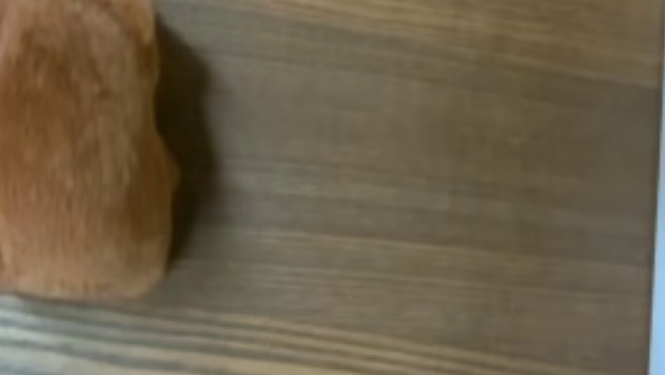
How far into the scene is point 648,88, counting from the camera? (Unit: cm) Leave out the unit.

34.5

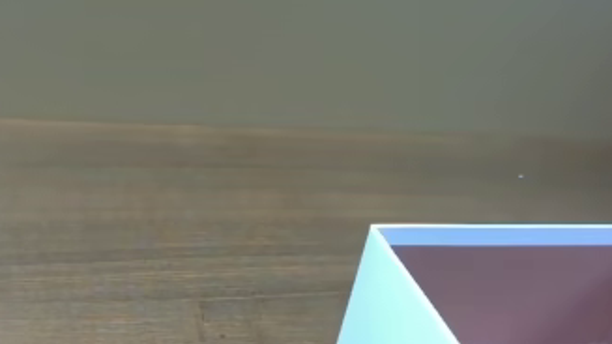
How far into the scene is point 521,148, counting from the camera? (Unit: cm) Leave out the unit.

71.9

